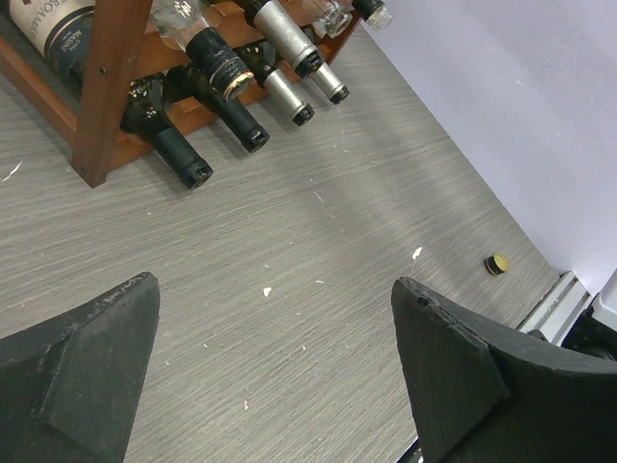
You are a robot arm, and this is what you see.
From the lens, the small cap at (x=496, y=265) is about 60.1 cm away.
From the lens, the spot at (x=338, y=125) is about 60.6 cm away.
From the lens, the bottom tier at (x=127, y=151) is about 37.3 cm away.
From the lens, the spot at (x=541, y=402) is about 6.6 cm away.
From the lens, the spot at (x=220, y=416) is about 32.0 cm away.
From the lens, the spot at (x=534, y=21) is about 66.6 cm away.
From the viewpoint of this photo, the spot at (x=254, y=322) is 37.7 cm away.
